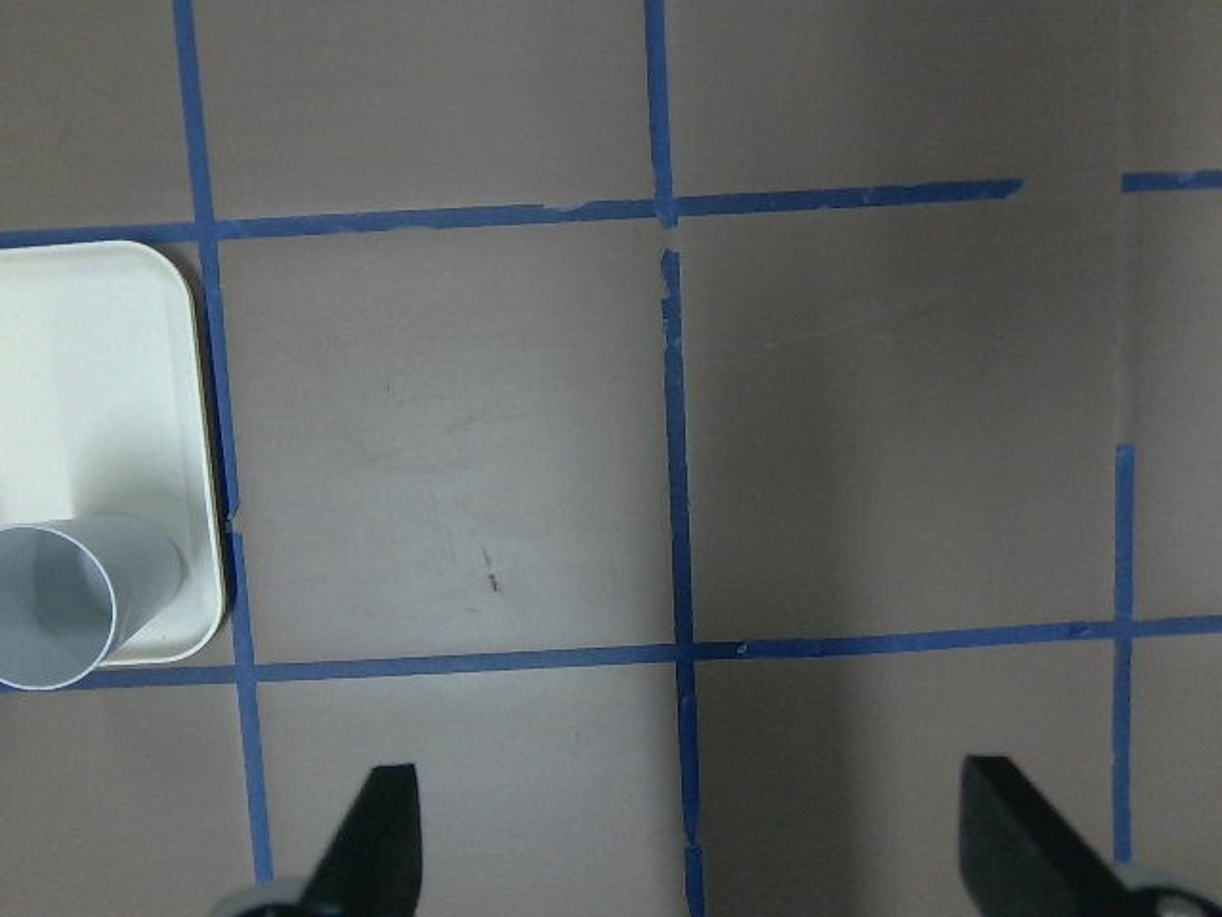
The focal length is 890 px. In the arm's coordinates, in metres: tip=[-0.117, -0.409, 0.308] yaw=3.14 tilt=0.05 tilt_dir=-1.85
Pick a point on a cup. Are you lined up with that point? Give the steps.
Cup: at (86, 612)
Spot straight below the gripper: (636, 528)
Error right in the picture ≈ -0.289 m
Error up in the picture ≈ -0.034 m
Picture right, in the arm's axes = (cos(yaw), sin(yaw)) = (cos(3.14), sin(3.14)) = (-1.000, 0.002)
Picture up, in the arm's axes = (-sin(yaw), cos(yaw)) = (-0.002, -1.000)
Move = error right × picture right + error up × picture up = -0.289 × (-1.000, 0.002) + (-0.034) × (-0.002, -1.000) = (0.289, 0.033) m
New position = tip + move = (-0.117, -0.409) + (0.289, 0.033) = (0.172, -0.376) m
Distance to move = √(0.289² + 0.033²) = 0.291 m
Lined up (within 0.02 m)? 0.291 ≥ 0.02, so no
